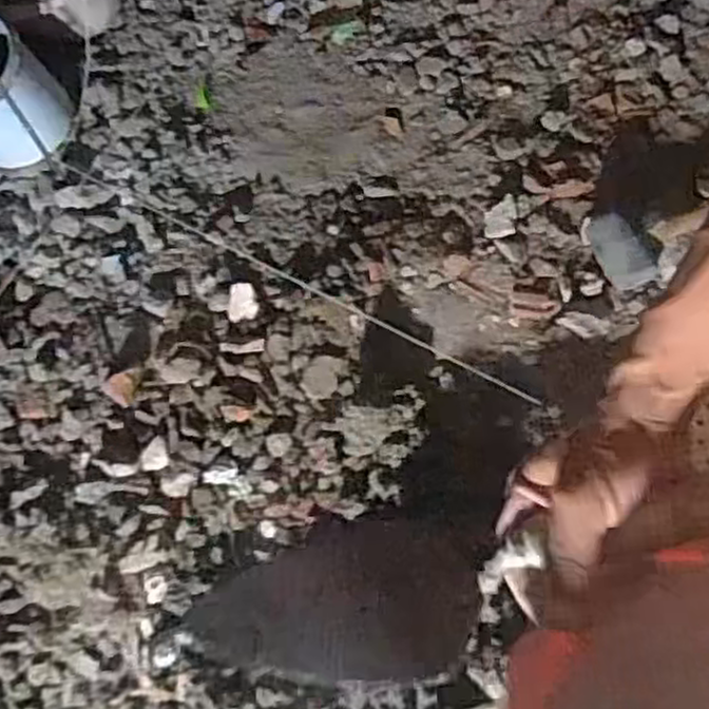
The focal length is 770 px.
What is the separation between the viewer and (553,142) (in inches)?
39.54

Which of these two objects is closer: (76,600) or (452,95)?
(76,600)

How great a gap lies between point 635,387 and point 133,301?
2.373 ft

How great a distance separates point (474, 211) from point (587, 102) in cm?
23.5

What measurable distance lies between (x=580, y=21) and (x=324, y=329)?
0.60 meters

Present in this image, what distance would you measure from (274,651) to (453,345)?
377 mm

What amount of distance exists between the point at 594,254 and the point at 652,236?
0.08m

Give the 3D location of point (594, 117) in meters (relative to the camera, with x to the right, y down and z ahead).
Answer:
(0.334, -0.329, 1.017)

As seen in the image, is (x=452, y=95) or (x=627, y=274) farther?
(x=452, y=95)

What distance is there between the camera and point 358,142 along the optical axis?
3.373 feet

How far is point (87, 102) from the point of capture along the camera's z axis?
1068 mm

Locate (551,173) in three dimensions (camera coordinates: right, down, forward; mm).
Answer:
(263, -242, 991)

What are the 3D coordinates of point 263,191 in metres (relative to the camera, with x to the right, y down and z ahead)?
(-0.122, -0.222, 1.023)

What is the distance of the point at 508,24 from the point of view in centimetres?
107.3

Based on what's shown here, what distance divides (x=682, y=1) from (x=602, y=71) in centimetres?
17.9

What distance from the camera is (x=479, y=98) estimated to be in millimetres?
1039

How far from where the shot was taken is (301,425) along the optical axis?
924 millimetres

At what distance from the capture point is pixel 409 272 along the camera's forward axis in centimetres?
96.1

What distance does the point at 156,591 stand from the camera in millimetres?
869

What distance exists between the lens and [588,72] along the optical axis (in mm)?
1033

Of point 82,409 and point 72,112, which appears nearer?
point 82,409
